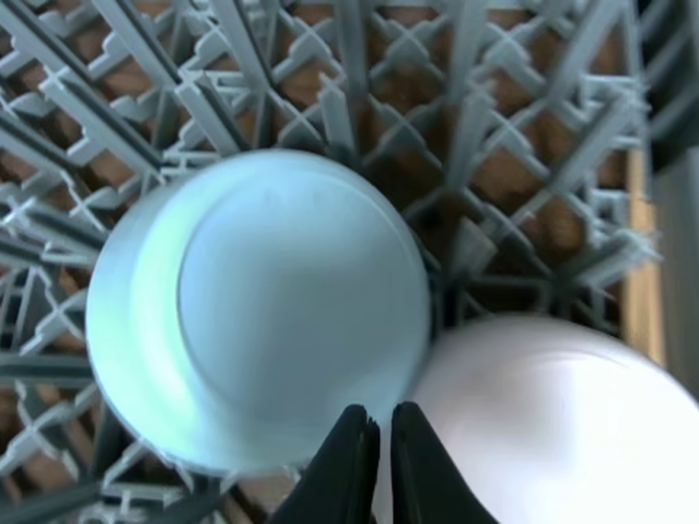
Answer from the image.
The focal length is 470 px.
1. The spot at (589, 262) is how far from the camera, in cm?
21.4 cm.
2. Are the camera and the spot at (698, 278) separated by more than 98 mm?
Yes.
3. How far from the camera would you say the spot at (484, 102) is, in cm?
17.1 cm.
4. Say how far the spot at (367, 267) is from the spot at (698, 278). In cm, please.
14.4 cm.
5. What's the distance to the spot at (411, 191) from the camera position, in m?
0.243 m.
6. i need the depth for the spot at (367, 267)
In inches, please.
6.1 in.
